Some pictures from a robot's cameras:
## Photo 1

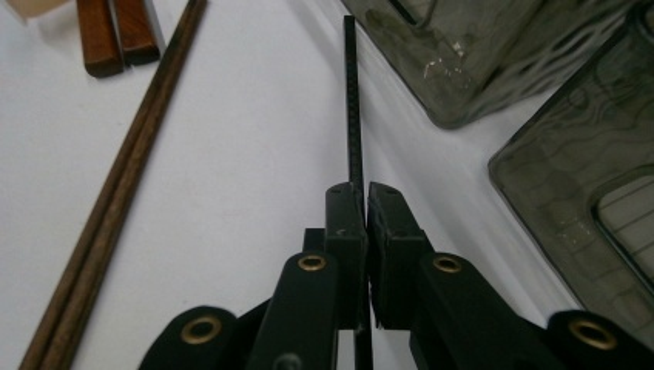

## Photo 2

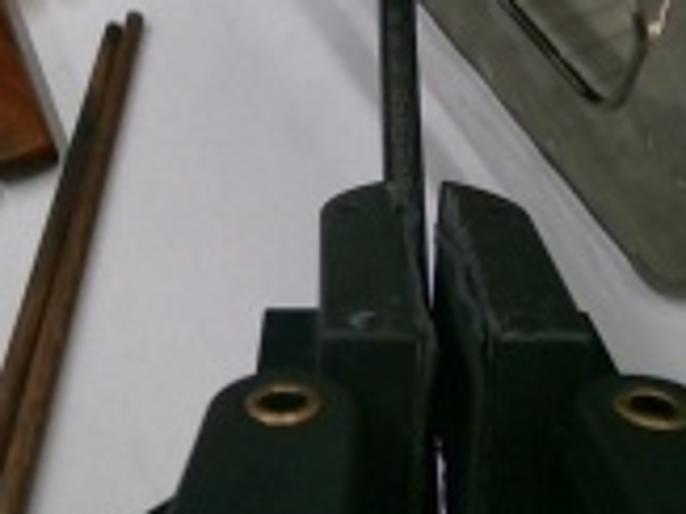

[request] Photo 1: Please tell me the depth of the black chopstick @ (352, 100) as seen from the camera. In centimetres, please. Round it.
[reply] about 15 centimetres
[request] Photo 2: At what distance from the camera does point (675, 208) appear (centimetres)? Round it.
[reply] about 19 centimetres
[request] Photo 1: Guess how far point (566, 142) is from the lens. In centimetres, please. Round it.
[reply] about 11 centimetres
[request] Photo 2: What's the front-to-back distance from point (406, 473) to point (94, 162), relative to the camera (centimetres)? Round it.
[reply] about 14 centimetres
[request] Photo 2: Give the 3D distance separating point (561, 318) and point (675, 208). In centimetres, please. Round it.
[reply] about 12 centimetres
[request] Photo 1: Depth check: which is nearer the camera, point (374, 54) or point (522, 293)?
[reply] point (522, 293)
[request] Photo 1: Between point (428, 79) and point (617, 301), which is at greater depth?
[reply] point (428, 79)
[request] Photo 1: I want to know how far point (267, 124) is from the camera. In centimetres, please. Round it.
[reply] about 15 centimetres
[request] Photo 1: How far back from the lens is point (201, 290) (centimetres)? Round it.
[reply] about 12 centimetres
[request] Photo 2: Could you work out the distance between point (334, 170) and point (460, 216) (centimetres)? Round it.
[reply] about 13 centimetres
